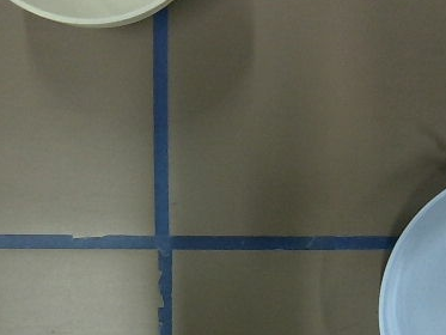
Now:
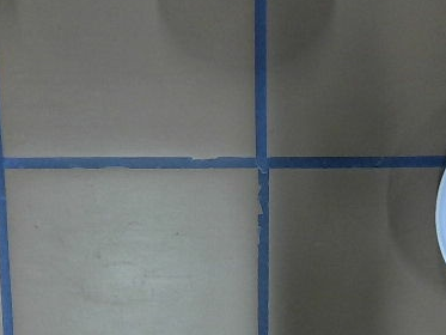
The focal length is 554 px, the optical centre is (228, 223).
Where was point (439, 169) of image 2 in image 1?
[383, 252]
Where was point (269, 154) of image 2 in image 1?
[172, 233]
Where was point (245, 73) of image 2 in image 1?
[141, 130]
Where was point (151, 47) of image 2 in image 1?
[19, 94]
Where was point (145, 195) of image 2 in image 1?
[10, 283]
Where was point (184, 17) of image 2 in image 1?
[63, 58]
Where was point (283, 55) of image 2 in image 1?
[190, 109]
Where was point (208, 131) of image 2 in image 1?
[94, 202]
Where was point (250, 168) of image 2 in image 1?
[148, 249]
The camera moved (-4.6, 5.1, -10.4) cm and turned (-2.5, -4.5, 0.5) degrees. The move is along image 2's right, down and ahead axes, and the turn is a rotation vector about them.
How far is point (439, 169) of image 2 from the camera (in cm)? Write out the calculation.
Same point in image 1: (383, 252)
Lens distortion: small
Corrected for the turn = (383, 252) rotated by (2.5, 4.5, -0.5) degrees = (431, 227)
Parallax in y = 227 - 169 = 58 px
Pixels from centre = 227 - 223 = 4 px
Depth = (focal length × move down - pixels from centre × move ahead) / parallax = (554 × 5.1 - 4 × (-10.4)) / 58 = (2825.4 - (-41.6)) / 58 = 2867 / 58 = 49.4 cm
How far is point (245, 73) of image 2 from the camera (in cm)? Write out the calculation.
Same point in image 1: (141, 130)
Lens distortion: small
Corrected for the turn = (141, 130) rotated by (2.5, 4.5, -0.5) degrees = (184, 106)
Parallax in x = 184 - 245 = -61 px
Pixels from centre = 184 - 228 = -44 px
Depth = (focal length × move right - pixels from centre × move ahead) / parallax = (554 × (-4.6) - (-44) × (-10.4)) / (-61) = (-2548.4 - 457.6) / (-61) = -3006 / (-61) = 49.3 cm
